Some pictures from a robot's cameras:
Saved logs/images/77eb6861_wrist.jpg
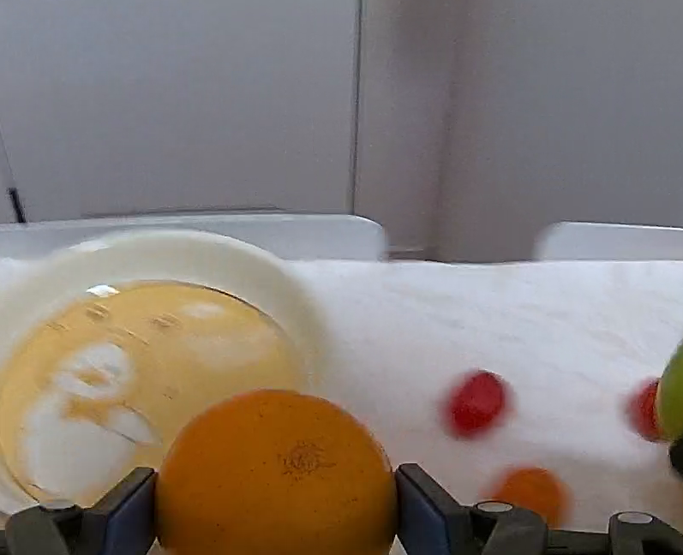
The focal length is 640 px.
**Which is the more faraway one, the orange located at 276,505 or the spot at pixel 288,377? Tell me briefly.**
The spot at pixel 288,377 is the more distant one.

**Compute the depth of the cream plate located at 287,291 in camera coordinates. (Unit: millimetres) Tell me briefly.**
Roughly 346mm from the viewpoint.

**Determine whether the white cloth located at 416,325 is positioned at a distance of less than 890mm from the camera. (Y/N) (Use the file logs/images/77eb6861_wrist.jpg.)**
Y

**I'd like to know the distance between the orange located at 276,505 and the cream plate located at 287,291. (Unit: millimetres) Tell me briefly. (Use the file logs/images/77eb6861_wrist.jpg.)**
They're about 230mm apart.

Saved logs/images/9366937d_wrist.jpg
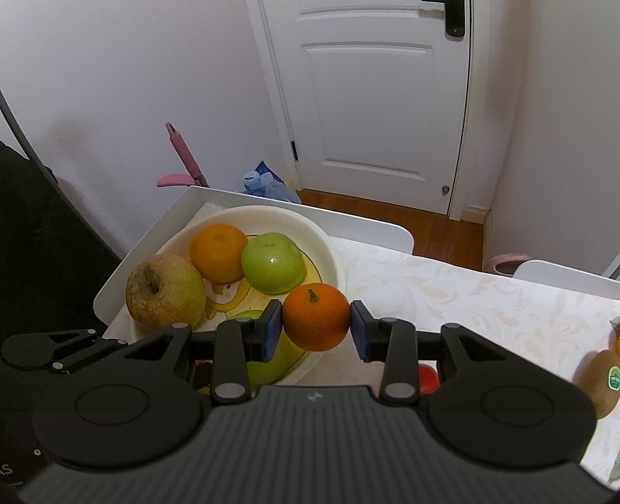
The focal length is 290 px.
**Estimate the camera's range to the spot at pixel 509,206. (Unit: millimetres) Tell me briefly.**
Maybe 819mm.

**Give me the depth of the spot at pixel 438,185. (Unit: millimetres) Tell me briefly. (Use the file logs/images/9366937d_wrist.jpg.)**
1184mm.

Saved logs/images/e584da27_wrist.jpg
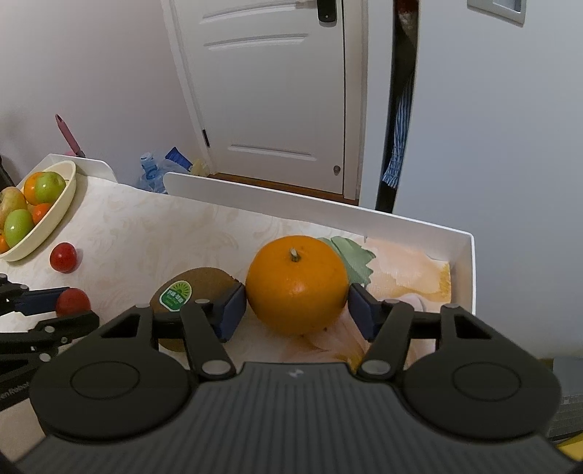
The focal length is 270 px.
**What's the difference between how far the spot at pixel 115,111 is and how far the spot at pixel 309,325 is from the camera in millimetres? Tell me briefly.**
The spot at pixel 115,111 is farther by 751mm.

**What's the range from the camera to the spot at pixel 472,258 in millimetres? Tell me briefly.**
Looks like 141mm.

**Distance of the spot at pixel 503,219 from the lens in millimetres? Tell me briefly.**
The spot at pixel 503,219 sits about 215mm away.

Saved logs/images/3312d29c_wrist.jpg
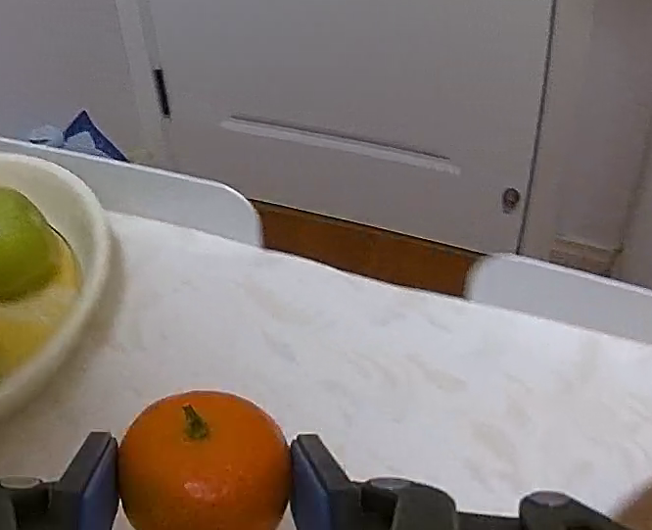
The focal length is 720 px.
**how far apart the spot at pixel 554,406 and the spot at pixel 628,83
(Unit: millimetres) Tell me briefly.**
~970mm

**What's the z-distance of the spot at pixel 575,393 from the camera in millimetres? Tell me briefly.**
Around 295mm.

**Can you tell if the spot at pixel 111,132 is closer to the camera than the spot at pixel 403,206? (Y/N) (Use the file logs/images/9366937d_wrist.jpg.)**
Y

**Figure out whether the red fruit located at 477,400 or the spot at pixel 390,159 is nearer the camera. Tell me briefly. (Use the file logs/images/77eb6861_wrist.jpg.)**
The red fruit located at 477,400, I think.

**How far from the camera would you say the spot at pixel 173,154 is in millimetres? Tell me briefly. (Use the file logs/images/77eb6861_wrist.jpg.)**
About 1299mm.

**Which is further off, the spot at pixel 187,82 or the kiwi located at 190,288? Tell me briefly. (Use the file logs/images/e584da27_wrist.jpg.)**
The spot at pixel 187,82 is further.

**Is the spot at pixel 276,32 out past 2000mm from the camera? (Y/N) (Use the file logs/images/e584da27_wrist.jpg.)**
N

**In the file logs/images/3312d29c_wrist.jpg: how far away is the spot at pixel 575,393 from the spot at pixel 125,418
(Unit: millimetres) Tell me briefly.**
That's roughly 189mm.

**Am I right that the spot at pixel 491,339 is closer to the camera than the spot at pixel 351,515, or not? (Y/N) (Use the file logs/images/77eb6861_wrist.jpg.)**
N

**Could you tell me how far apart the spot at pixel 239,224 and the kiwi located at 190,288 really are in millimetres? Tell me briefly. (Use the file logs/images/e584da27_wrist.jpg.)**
Best guess: 85mm.

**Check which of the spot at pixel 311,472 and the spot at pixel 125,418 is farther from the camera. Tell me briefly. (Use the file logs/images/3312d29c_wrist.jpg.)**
The spot at pixel 125,418 is more distant.

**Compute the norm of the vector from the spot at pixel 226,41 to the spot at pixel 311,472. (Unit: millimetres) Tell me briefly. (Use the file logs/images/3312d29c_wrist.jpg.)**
It comes to 1317mm.

